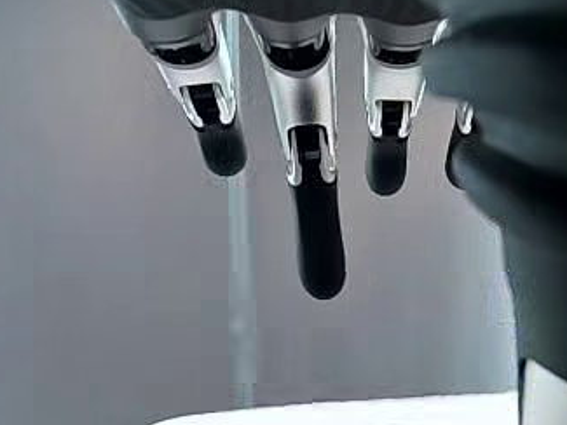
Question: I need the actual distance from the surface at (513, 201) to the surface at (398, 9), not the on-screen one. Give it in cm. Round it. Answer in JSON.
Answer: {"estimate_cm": 6}

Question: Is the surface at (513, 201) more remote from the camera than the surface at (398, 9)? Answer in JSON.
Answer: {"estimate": false}

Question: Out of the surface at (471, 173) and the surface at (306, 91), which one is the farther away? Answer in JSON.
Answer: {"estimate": "surface at (306, 91)"}

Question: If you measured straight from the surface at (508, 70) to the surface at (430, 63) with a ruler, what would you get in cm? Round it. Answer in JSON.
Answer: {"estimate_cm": 2}

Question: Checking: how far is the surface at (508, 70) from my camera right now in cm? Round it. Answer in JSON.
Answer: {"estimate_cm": 6}

